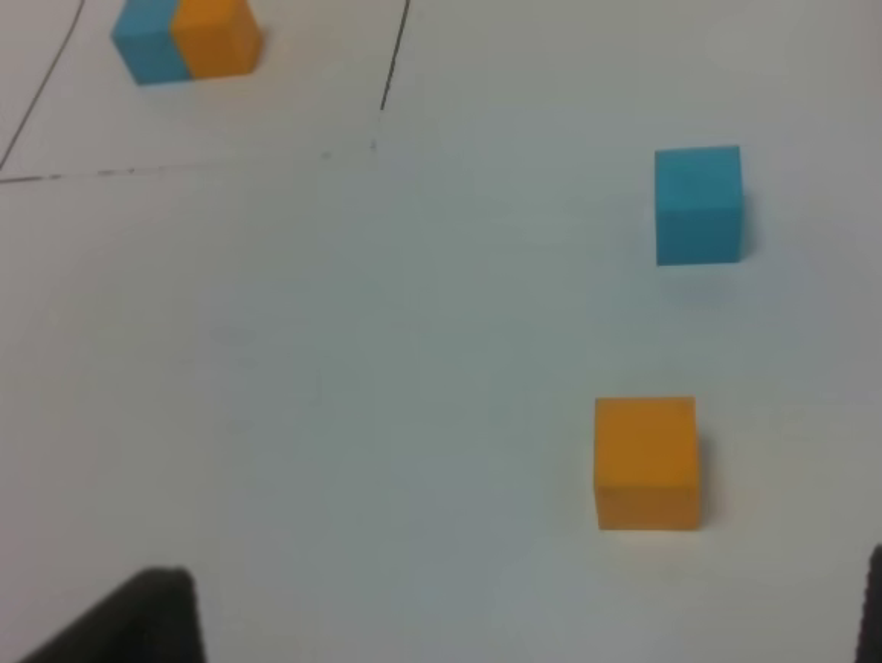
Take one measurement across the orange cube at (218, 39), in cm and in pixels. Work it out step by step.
Actual size: about 5.6 cm
Edges: (174, 39), (261, 39)
Size in pixels = 261 - 174 = 87 px
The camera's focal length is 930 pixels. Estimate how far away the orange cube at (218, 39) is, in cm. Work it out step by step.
Distance from the camera = focal length * actual size / size in pixels = 930 * 5.6 / 87 = 59.9 cm
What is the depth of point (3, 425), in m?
0.447
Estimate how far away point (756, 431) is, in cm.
39.9
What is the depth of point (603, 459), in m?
0.358
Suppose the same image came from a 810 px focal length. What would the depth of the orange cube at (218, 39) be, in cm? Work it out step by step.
Distance from the camera = focal length * actual size / size in pixels = 810 * 5.6 / 87 = 52.1 cm
